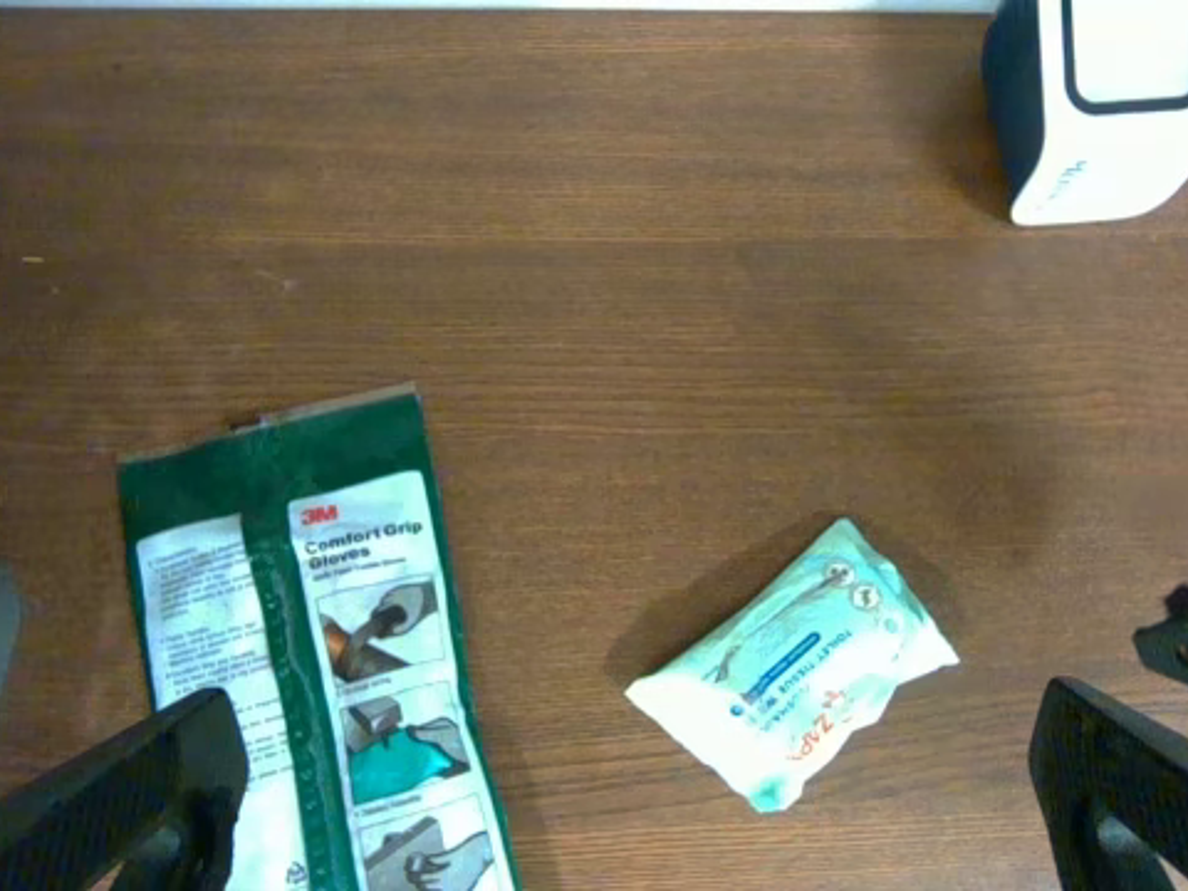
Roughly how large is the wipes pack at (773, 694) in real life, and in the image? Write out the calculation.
Physical size ≈ 11.4 cm
Edges: (696, 756), (906, 587)
Apparent size = √((906 - 696)² + (756 - 587)²) = 270 px
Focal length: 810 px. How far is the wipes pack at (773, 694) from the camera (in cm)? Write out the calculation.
Distance = focal length · physical size / apparent size = 810 · 11.4 / 270 = 34.2 cm
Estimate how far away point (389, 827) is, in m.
0.32
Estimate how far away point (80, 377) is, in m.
0.38
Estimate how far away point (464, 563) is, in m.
0.37
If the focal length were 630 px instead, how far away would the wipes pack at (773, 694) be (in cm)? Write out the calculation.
Distance = focal length · physical size / apparent size = 630 · 11.4 / 270 = 26.6 cm
